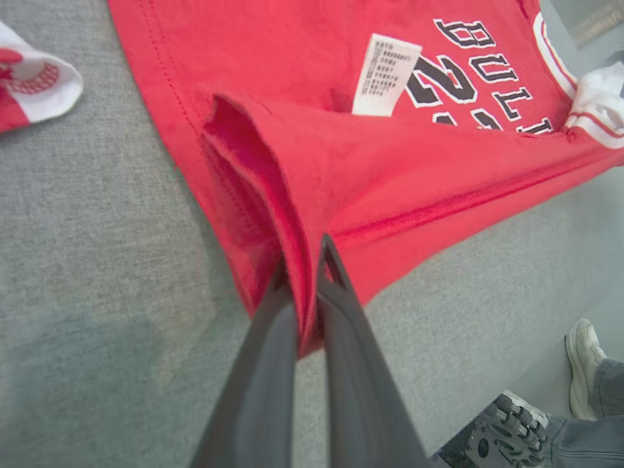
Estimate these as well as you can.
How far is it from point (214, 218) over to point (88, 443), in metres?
About 0.083 m, straight-line.
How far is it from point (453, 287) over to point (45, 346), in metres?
About 0.193 m, straight-line.
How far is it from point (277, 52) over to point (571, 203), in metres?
About 0.305 m, straight-line.
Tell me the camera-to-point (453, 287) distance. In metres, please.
0.192 m or so.
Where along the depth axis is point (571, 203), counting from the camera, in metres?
Point (571, 203) sits about 0.300 m away.
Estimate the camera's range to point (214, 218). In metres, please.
That's 0.121 m.
